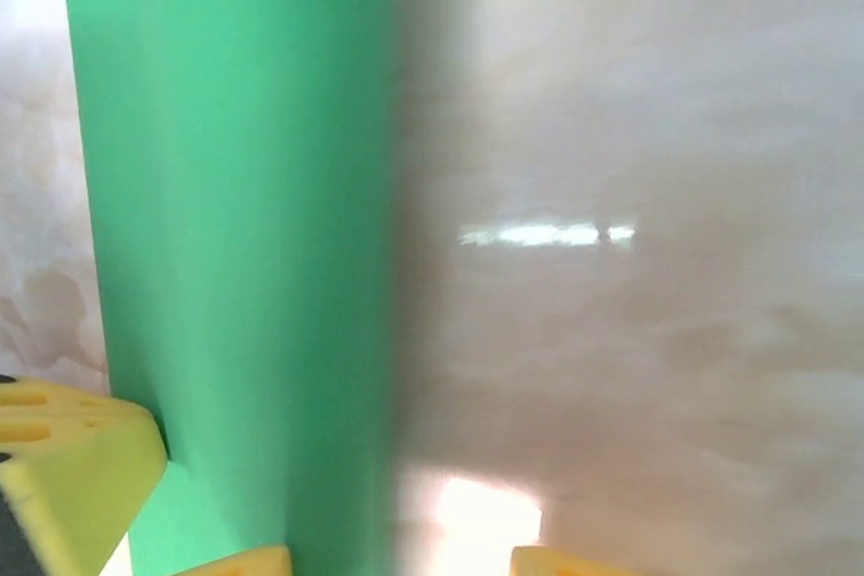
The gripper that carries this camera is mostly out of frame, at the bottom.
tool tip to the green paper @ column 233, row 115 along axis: 0.044 m
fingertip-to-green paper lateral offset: left 0.030 m
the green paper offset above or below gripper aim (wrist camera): up 0.067 m
